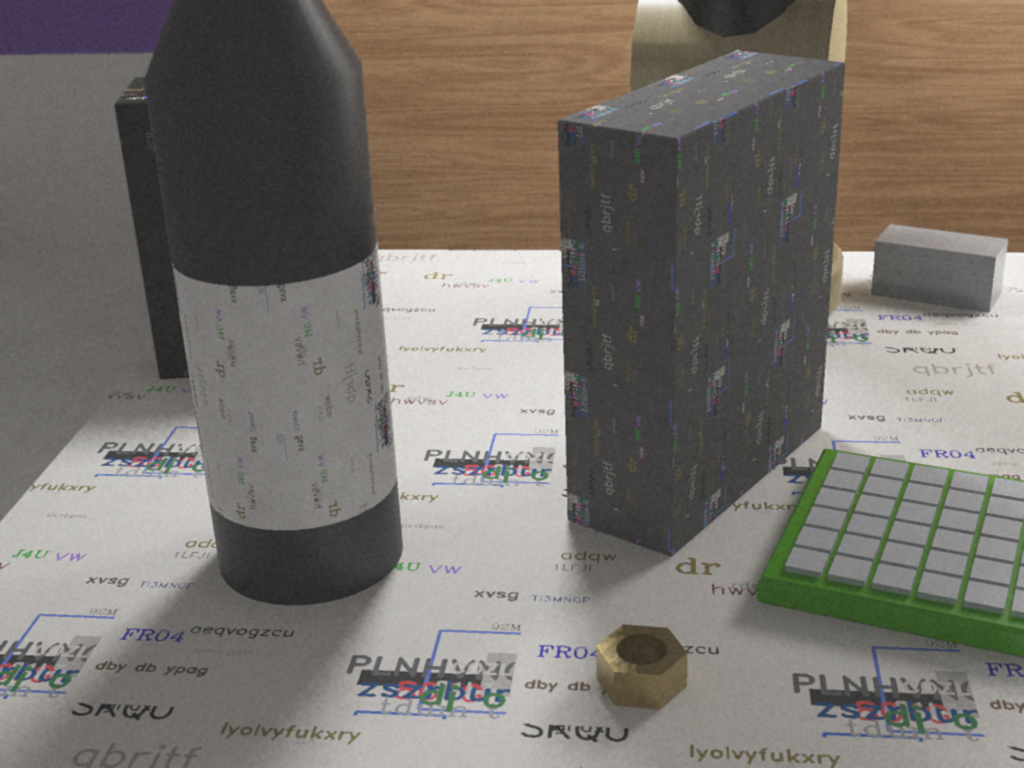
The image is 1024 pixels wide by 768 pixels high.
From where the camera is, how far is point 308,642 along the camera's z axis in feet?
1.95

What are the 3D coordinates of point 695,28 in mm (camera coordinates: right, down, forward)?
(109, -212, 818)

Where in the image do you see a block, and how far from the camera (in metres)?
(939,267), 0.894 metres

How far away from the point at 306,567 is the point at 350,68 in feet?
0.72

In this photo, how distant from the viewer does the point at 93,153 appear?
4.14 m

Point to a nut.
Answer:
(641, 666)

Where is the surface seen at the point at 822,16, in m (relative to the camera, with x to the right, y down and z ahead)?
(0.181, -0.214, 0.798)

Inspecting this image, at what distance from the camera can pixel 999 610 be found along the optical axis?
0.57 m

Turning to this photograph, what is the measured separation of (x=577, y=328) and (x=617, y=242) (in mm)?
51

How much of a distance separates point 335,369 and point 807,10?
1.294 ft

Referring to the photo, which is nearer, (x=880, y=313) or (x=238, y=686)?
(x=238, y=686)

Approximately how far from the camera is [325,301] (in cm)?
56.4

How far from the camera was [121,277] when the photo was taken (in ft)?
10.39

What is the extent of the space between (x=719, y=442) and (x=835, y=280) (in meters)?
0.27

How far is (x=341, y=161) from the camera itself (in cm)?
55.0

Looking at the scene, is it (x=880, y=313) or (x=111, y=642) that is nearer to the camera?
(x=111, y=642)

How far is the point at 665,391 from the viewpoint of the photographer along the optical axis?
0.61 meters

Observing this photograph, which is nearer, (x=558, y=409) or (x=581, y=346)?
(x=581, y=346)

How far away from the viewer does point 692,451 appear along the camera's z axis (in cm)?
63.4
